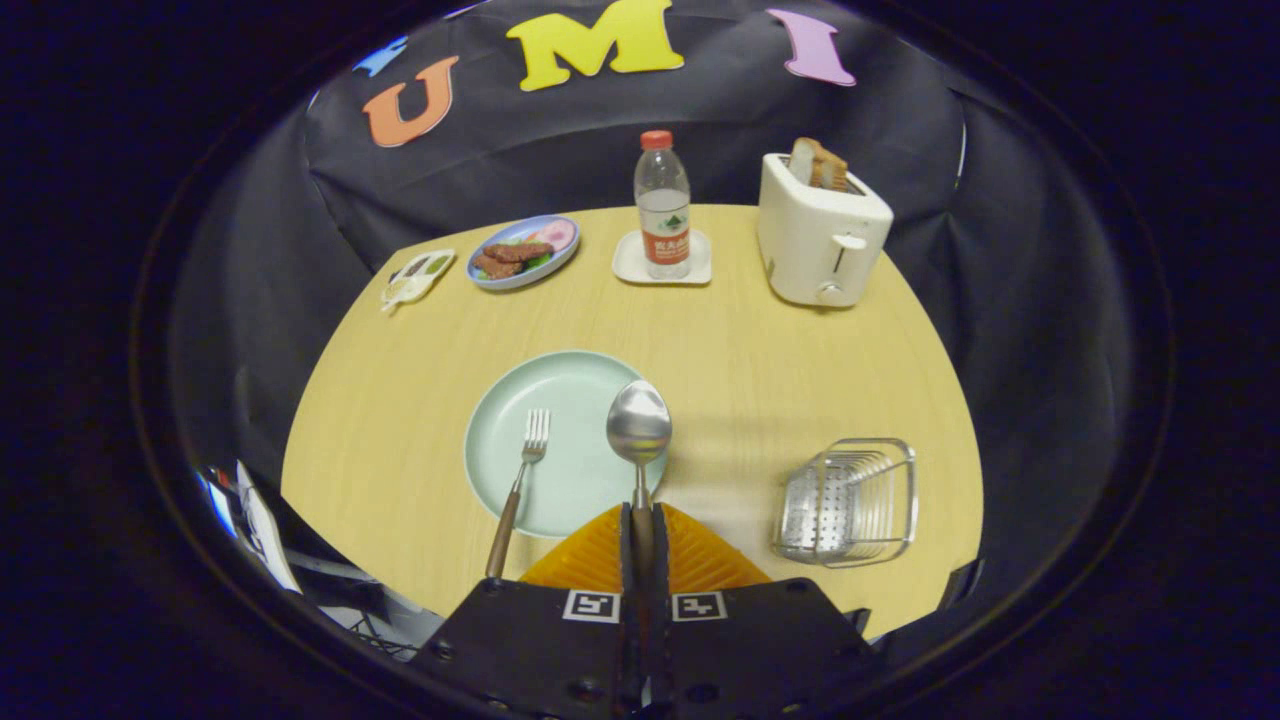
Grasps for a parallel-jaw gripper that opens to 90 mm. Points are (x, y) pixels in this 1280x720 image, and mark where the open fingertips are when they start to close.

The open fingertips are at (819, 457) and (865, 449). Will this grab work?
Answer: No

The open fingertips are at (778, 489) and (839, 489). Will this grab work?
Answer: Yes

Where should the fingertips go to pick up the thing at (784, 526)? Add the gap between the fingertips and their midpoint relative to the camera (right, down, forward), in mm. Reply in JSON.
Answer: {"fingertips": [[779, 507], [844, 503]], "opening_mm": 52, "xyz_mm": [116, 114, 185]}

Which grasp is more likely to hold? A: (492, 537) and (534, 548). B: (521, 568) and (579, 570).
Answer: A

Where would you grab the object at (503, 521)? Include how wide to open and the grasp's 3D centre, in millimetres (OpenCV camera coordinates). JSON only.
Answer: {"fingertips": [[496, 509], [540, 538]], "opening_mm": 52, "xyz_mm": [-115, 157, 231]}

